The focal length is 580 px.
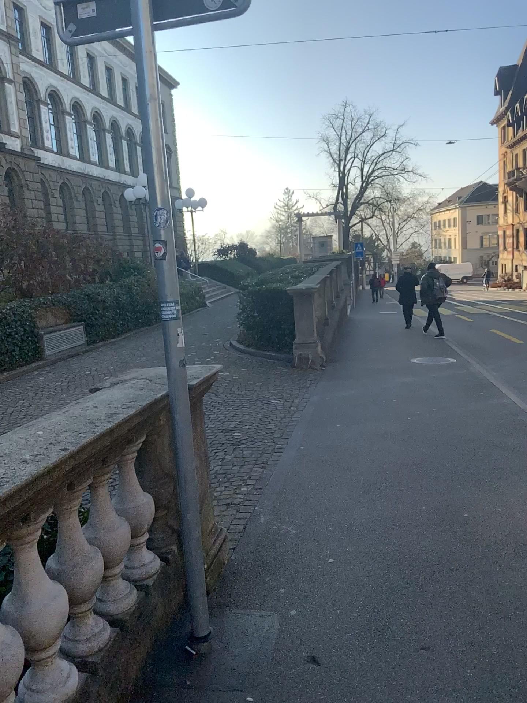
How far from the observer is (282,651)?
7.76 ft

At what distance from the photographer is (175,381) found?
2.48 meters

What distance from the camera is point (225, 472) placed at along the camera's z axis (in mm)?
4645

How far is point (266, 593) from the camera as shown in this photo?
2.79 m

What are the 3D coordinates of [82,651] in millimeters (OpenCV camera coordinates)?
(-613, 1046, 1987)

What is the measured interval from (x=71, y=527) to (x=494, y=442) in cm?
402

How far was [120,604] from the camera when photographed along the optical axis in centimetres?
220

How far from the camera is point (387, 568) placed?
2979mm

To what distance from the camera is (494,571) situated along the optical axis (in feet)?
9.63

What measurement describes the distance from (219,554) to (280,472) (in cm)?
144

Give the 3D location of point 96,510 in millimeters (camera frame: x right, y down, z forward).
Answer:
(-629, 631, 2205)

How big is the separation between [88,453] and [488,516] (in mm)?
2695

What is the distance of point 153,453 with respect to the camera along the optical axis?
2854 millimetres

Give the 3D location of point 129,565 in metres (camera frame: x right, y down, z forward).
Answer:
(-0.58, 0.96, 2.52)

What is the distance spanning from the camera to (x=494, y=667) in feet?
7.35

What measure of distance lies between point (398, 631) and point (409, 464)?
214 centimetres

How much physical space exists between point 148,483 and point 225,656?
0.87 meters
